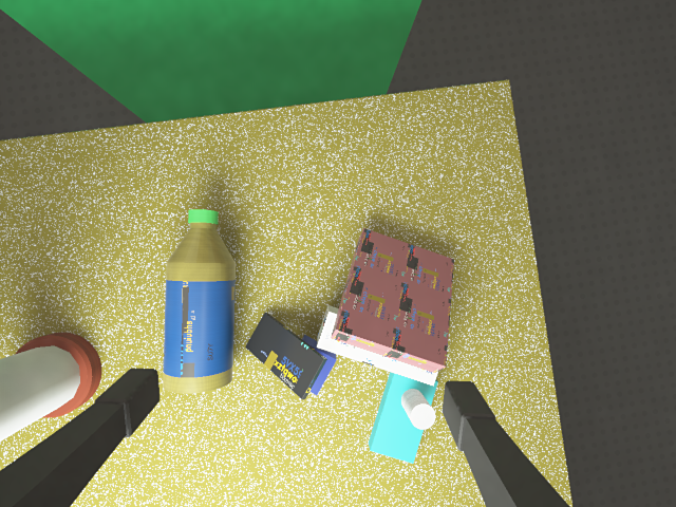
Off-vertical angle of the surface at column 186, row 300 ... 86 degrees
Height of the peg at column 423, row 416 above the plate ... 4.2 cm
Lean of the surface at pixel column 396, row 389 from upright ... 88 degrees
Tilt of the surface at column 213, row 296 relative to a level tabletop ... 39 degrees
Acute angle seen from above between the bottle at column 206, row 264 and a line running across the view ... 89 degrees
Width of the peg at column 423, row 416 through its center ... 2.6 cm
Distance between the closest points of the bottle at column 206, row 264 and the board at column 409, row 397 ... 17.1 cm
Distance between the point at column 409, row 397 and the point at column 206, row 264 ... 25.6 cm
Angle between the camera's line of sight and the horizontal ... 87 degrees
